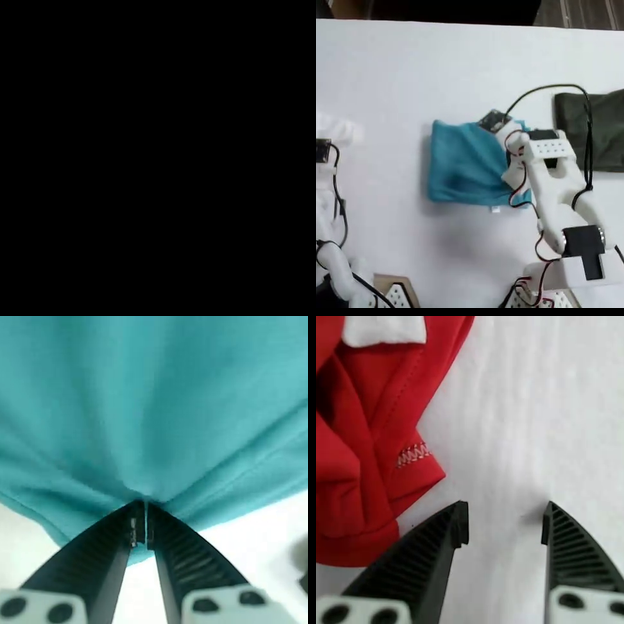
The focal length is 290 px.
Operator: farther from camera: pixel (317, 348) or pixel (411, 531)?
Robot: pixel (411, 531)
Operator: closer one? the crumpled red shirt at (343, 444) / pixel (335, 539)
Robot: the crumpled red shirt at (343, 444)
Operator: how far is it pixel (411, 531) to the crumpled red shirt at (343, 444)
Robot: roughly 39 mm
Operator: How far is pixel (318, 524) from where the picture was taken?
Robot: roughly 117 mm
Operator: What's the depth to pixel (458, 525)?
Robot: roughly 111 mm
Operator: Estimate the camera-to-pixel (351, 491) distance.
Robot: roughly 114 mm
